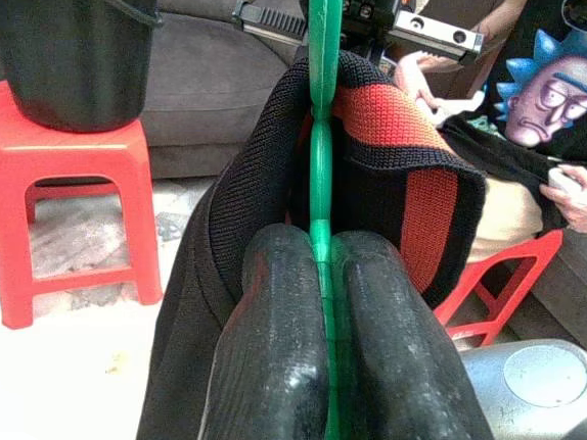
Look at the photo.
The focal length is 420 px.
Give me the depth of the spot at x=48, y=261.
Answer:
Close to 97.0 cm.
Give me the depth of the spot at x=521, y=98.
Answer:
Close to 83.6 cm.
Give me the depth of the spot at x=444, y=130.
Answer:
Close to 94.4 cm.
